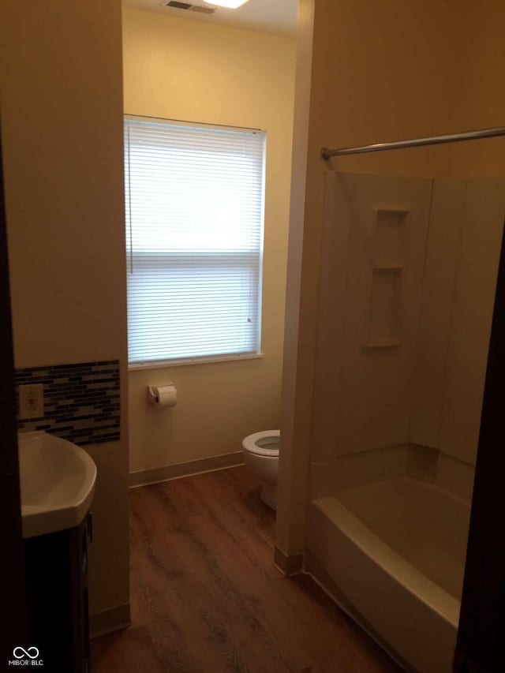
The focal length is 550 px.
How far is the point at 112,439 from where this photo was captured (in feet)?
6.98

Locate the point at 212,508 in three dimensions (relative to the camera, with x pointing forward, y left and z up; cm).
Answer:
(321, 23, -101)

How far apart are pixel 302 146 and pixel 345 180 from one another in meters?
0.23

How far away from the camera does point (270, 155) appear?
11.5ft

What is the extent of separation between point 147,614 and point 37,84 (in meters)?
2.09

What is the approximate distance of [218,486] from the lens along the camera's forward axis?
3490 millimetres

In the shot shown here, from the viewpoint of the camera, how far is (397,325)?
2.60 meters

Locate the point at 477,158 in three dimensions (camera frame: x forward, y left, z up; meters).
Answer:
(2.56, -1.06, 0.83)

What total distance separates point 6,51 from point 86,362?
1054 mm

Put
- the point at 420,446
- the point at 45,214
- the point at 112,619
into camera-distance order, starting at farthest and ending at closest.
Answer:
the point at 420,446 → the point at 112,619 → the point at 45,214

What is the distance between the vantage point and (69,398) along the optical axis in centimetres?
201

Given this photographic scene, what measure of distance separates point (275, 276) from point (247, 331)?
16.6 inches

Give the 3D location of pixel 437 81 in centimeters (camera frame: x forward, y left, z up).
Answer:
(250, -85, 117)

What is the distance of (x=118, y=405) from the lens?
2121mm

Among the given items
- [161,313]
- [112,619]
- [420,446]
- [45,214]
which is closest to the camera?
[45,214]

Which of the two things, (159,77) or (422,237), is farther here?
(159,77)

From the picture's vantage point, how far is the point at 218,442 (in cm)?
369

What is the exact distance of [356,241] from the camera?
7.89 ft

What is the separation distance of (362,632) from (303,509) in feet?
1.85

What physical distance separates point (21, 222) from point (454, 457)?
2.17 m

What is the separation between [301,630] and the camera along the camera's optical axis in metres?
2.26

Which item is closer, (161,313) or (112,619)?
(112,619)

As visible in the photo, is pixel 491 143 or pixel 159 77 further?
pixel 159 77
